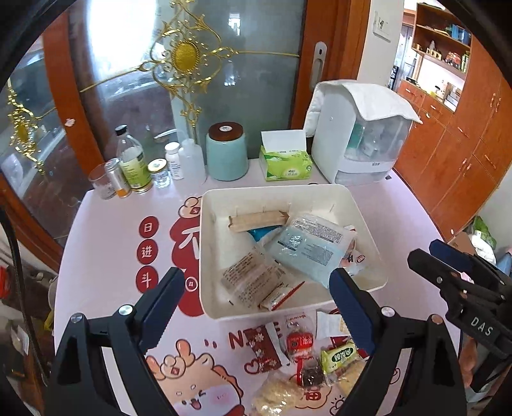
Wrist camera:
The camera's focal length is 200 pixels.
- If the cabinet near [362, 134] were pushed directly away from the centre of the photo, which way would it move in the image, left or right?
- right
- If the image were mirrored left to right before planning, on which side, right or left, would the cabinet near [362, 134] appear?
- left
